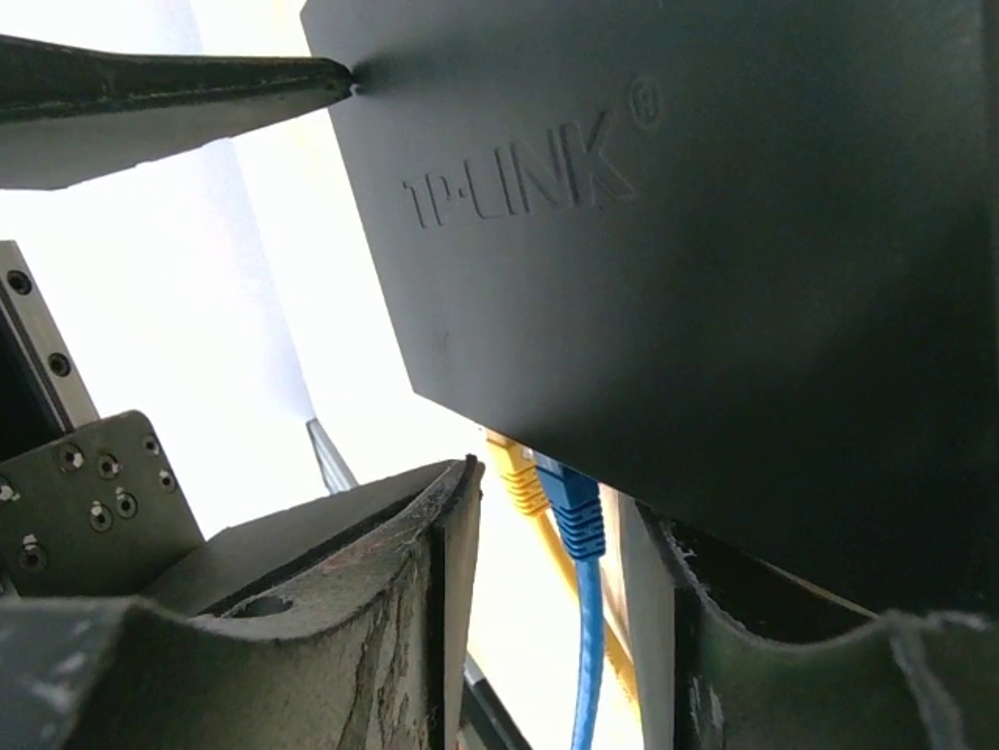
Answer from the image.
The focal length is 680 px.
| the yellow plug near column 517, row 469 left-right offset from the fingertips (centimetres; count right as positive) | -0.9 |
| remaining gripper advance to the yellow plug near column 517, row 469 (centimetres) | 1.2 |
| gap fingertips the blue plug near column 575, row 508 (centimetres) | 1.0 |
